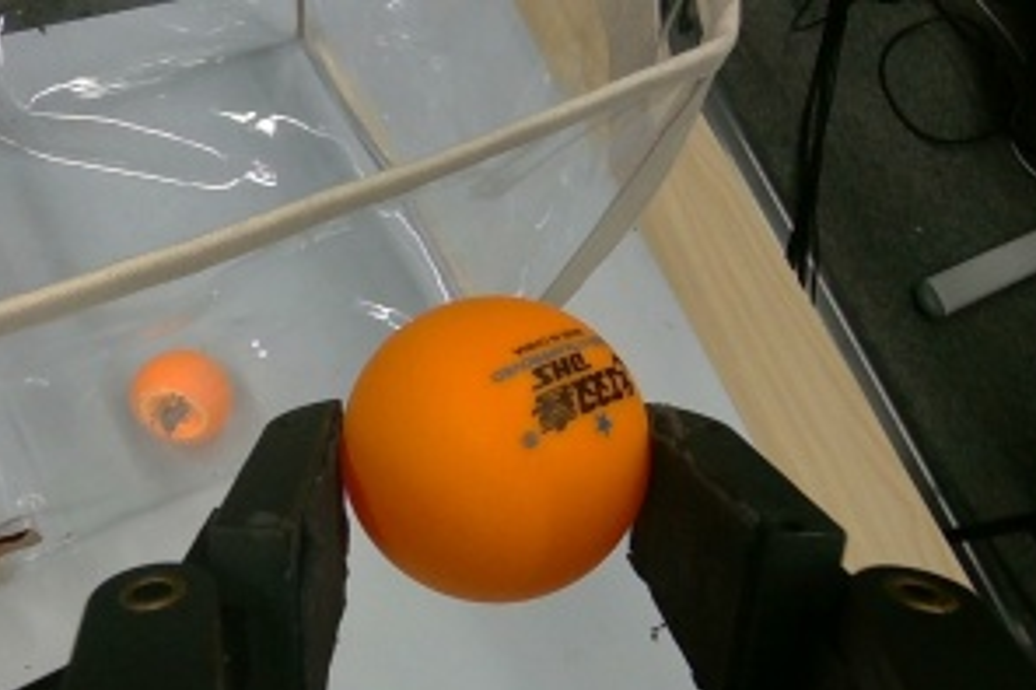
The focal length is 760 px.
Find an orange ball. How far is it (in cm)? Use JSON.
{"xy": [180, 401], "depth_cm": 30.4}
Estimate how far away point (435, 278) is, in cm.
37.9
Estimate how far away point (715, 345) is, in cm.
42.8
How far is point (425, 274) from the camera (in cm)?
37.9
